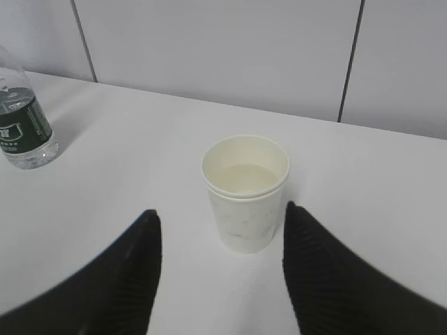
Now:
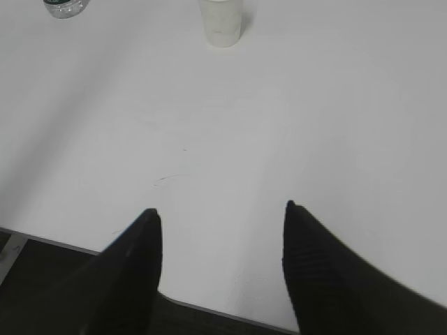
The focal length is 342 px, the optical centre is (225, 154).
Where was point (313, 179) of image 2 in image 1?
out of view
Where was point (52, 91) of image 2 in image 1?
out of view
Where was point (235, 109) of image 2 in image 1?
out of view
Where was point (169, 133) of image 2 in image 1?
out of view
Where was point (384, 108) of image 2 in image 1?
out of view
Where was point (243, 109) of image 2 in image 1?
out of view
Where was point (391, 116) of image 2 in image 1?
out of view
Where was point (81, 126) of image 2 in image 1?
out of view
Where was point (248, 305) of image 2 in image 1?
out of view
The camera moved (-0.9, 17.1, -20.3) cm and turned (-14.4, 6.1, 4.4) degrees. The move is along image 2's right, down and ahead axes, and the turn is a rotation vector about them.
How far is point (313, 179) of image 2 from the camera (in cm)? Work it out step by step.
Same point in image 1: out of view, so can't triangulate
Depth ≈ 38.0 cm
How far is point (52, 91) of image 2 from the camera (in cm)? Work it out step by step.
Same point in image 1: out of view, so can't triangulate
Depth ≈ 48.2 cm
